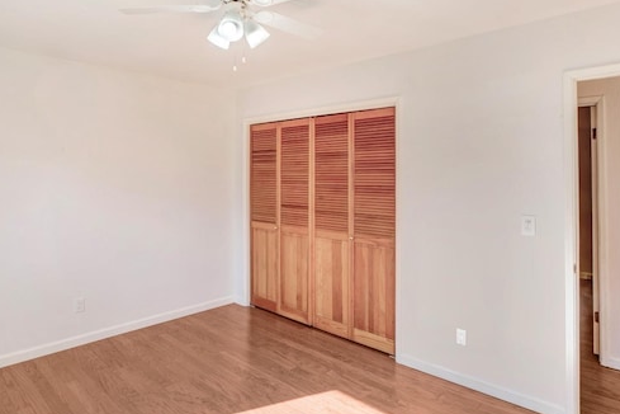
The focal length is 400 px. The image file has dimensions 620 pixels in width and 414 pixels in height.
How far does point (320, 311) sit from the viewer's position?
3834 mm

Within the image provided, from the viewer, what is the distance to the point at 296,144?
393cm

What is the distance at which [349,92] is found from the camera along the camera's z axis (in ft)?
11.3

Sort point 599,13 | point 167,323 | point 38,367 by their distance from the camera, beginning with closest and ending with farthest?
point 599,13 → point 38,367 → point 167,323

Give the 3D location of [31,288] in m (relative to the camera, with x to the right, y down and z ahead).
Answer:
(-2.22, 0.65, 3.17)

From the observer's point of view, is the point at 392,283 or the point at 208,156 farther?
the point at 208,156

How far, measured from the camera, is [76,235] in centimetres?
341

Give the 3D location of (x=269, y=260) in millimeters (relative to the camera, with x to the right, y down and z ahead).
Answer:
(-433, 568, 4293)

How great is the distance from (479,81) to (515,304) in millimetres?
1465

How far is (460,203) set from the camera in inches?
111

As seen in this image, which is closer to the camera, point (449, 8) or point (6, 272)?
point (449, 8)

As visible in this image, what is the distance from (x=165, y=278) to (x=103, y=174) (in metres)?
1.18

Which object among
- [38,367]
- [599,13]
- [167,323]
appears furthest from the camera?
[167,323]

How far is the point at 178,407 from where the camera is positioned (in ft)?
8.42

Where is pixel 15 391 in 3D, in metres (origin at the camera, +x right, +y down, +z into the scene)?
(-1.98, 1.24, 2.70)

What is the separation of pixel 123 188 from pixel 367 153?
7.32ft

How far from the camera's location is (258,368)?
3.08 meters

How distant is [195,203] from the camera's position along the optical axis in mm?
4231

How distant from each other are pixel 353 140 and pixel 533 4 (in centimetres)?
160

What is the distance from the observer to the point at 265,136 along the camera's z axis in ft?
13.9

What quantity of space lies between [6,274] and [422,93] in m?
3.42

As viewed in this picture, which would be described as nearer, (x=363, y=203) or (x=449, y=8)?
(x=449, y=8)

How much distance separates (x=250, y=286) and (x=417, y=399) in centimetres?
231
